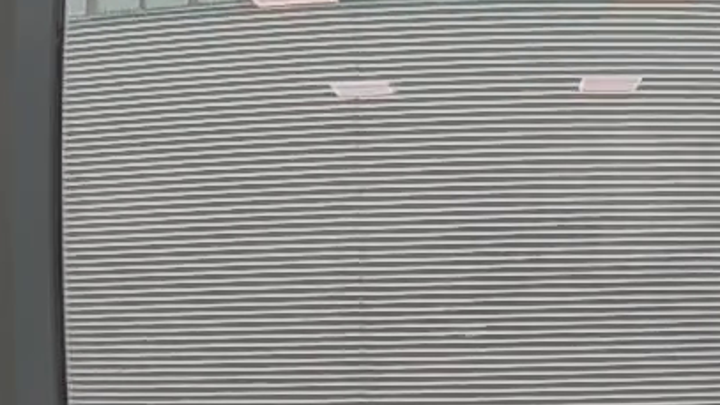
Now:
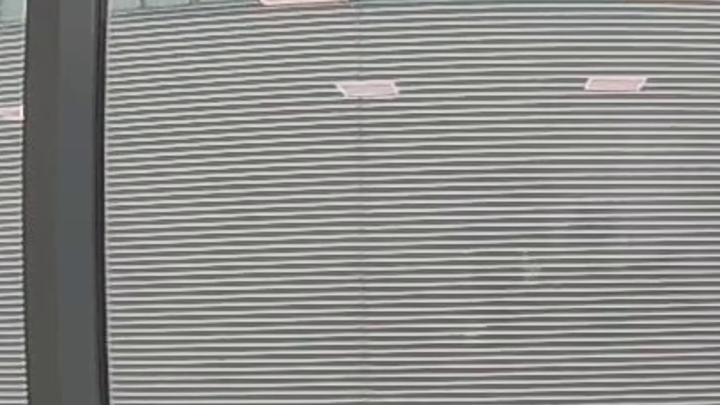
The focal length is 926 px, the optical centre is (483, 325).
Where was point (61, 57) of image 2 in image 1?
[14, 62]
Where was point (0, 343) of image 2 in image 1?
out of view
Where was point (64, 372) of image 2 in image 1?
[27, 369]
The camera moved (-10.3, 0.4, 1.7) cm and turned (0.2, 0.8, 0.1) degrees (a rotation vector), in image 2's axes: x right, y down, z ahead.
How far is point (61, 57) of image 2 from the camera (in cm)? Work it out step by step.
Same point in image 1: (14, 62)
Lens distortion: too large to triangulate
Depth ~ 141.6 cm
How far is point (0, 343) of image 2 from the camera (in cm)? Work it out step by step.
Same point in image 1: out of view, so can't triangulate
Depth ~ 152.2 cm
